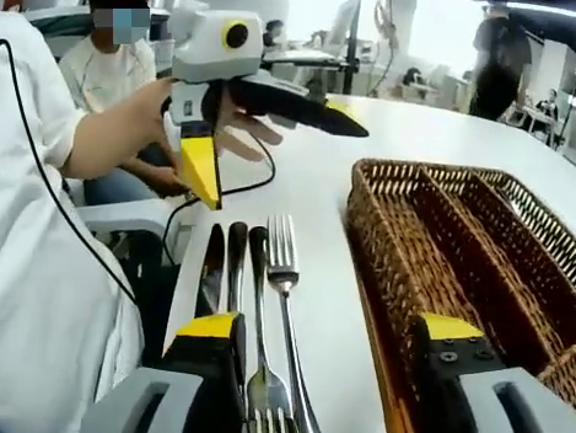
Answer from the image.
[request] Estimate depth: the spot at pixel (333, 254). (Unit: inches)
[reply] About 10.0 in.
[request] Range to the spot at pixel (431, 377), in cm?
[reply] About 6.2 cm.
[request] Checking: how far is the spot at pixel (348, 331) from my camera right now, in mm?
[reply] About 182 mm.
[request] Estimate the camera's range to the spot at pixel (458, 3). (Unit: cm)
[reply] About 233.0 cm.
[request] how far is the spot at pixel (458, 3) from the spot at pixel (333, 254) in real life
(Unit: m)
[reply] About 4.666 m.
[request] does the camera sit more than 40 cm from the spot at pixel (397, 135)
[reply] Yes.
